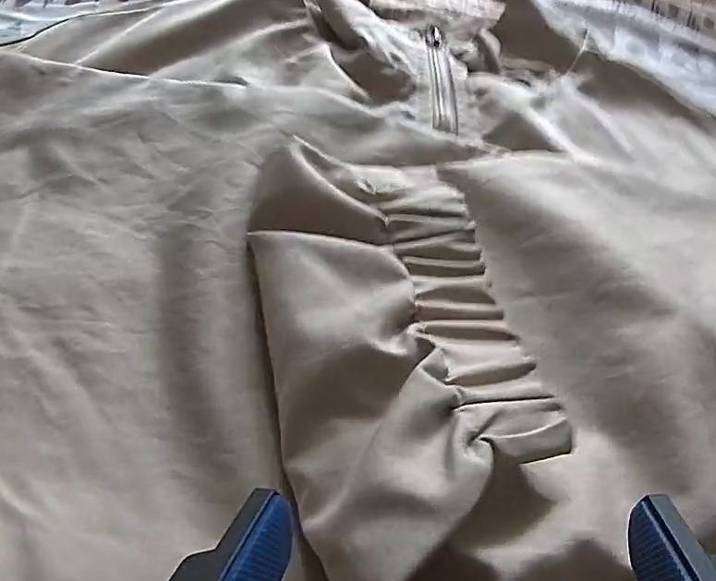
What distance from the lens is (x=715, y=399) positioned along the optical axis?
0.160 metres

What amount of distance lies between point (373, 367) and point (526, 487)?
5.1 centimetres

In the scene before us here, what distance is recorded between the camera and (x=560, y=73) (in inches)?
12.85

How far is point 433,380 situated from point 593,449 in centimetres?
5.2

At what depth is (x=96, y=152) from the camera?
23.3 centimetres

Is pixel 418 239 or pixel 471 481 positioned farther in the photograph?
pixel 418 239

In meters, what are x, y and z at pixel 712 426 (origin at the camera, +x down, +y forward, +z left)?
(0.042, 0.155, -0.113)

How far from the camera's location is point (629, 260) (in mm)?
202

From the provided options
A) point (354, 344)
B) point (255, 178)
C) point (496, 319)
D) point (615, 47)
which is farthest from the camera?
point (615, 47)

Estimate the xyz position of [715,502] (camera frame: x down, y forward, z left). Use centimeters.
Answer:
(6.3, 13.9, -10.7)

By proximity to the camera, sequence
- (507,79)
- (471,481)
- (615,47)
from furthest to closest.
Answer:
(615,47) → (507,79) → (471,481)

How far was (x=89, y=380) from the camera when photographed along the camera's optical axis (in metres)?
0.168

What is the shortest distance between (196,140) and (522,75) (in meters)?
0.192

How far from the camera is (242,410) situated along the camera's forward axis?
165mm

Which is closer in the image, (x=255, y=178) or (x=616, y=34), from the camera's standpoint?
(x=255, y=178)

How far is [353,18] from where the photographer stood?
302 millimetres

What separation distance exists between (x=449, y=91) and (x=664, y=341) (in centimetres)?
17.7

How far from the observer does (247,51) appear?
293 millimetres

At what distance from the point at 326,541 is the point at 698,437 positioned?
119mm

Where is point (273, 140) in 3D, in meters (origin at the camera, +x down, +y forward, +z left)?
(-0.065, 0.242, 0.038)

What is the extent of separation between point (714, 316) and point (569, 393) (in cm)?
7.4

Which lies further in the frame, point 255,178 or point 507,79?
point 507,79

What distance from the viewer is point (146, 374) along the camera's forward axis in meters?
0.172
